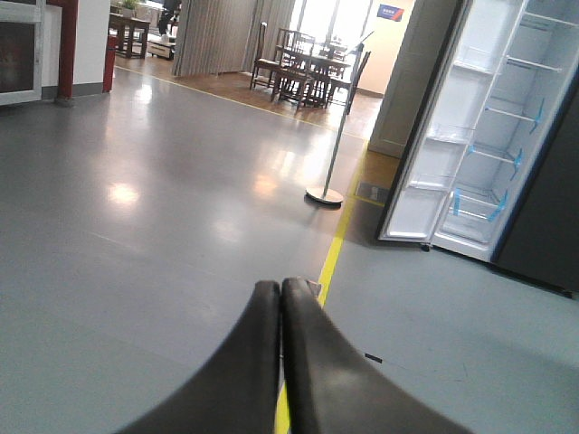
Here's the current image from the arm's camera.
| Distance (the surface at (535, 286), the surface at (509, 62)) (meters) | 1.3 |
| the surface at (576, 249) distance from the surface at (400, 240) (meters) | 0.9 |
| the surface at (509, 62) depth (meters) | 2.7 |
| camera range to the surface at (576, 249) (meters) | 2.5 |
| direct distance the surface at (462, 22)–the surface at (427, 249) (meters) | 1.3 |
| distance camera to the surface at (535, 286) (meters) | 2.6 |
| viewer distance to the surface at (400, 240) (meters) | 2.5 |
